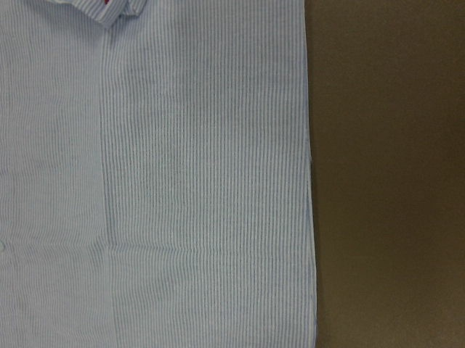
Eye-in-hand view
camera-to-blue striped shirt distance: 25 centimeters
